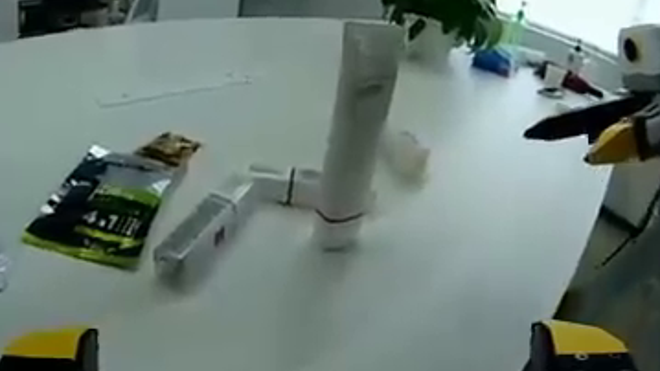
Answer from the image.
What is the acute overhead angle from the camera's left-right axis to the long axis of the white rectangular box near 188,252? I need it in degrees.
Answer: 71
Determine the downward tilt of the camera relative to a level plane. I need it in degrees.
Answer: 32
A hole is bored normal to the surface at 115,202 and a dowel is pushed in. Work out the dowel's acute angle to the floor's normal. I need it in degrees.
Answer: 2
